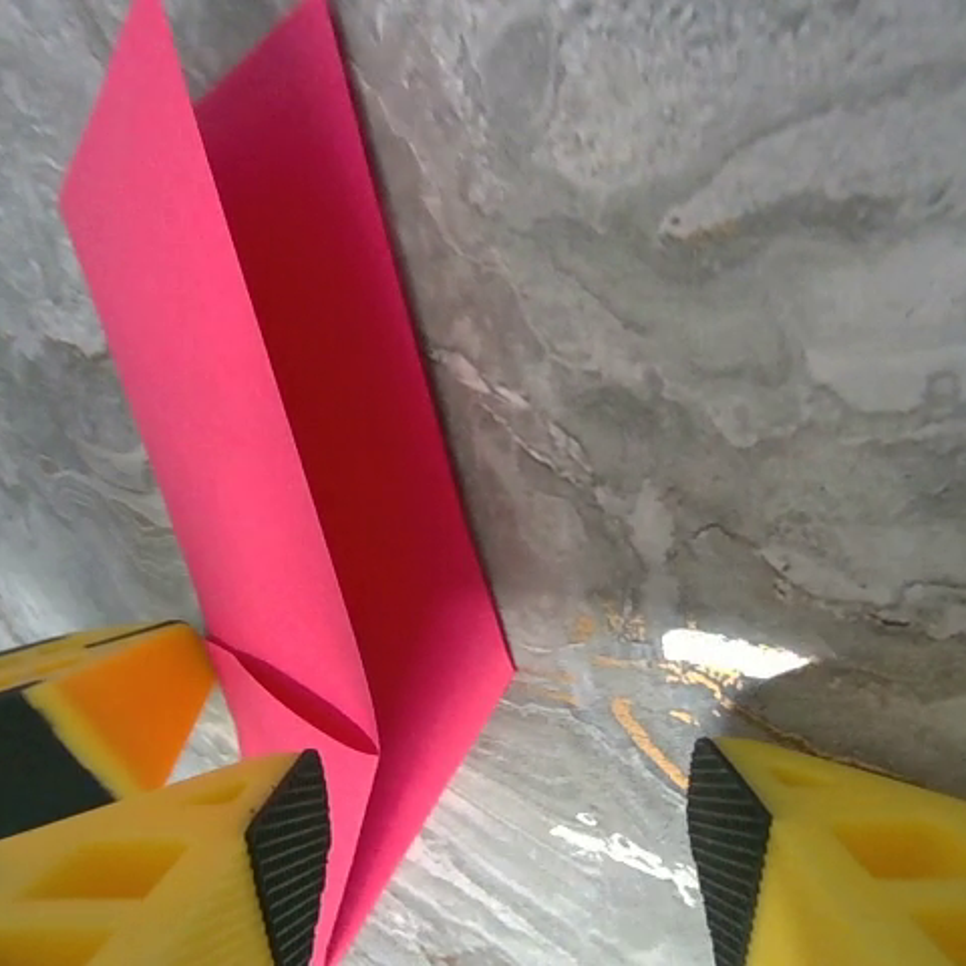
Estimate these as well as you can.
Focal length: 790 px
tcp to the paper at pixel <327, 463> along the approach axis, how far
0.023 meters in the pointing direction.
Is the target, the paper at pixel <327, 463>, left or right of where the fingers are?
Going by the photo, left.
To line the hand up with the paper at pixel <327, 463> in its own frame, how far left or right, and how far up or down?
Go 0.023 meters to the left and 0.031 meters up.
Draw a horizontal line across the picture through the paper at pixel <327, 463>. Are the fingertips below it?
Yes.
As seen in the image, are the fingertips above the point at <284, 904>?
Yes.
